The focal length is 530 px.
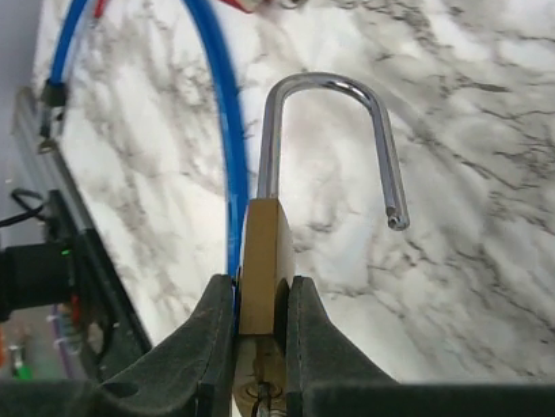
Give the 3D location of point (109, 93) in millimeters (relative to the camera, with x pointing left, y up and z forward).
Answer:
(144, 99, 462)

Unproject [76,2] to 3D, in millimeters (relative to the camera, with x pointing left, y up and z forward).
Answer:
(175, 180, 469)

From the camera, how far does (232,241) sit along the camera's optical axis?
0.304 meters

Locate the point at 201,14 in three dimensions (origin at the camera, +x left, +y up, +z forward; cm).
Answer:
(4.5, 11.6, 32.1)

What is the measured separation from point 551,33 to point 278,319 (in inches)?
5.22

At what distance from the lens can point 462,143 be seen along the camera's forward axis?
19.6 centimetres

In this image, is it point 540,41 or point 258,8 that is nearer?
point 540,41

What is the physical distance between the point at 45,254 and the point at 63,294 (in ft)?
0.143

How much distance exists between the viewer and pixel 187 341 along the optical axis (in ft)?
0.317

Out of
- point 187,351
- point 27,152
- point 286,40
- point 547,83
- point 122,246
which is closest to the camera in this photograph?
point 187,351

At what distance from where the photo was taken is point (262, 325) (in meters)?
0.105

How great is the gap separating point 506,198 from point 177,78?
0.819 ft

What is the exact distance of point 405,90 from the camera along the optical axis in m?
0.216

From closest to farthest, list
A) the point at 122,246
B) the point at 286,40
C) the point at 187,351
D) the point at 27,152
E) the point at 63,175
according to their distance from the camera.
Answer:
the point at 187,351
the point at 286,40
the point at 122,246
the point at 63,175
the point at 27,152

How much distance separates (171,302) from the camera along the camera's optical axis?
0.390 m

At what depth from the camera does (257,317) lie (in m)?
0.116

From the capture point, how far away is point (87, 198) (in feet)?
1.709

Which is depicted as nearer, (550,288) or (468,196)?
(550,288)

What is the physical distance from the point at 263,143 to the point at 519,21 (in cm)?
9.5

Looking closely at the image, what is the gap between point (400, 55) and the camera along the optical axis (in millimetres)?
216

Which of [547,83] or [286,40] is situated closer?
[547,83]

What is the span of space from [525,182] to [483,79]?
0.131 feet

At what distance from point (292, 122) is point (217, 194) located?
83 millimetres
